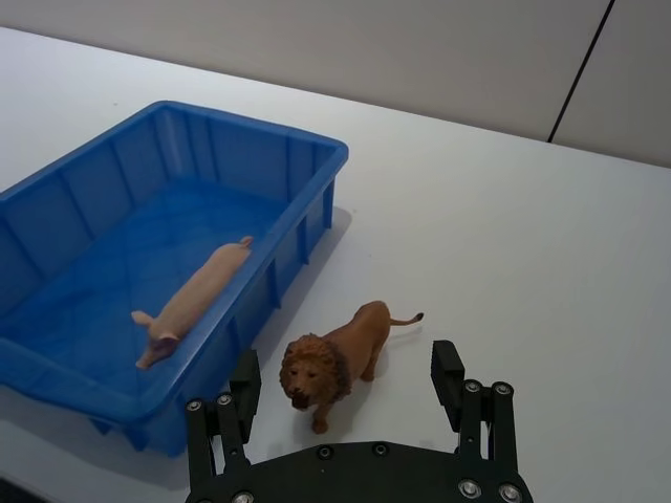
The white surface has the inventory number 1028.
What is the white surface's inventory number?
Its inventory number is 1028.
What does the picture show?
It shows a toy lion on a white surface beside a blue bin holding a toy pig, with a black gripper in the foreground.
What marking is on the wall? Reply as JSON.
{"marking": "thin dark line"}
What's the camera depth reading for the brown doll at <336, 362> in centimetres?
19.2 centimeters
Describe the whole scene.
A blue plastic bin with a toy pig inside sits on a white surface. A brown toy lion stands outside the bin, near the open black jaws of a gripper. A pale wall is behind them.
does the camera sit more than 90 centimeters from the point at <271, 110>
No
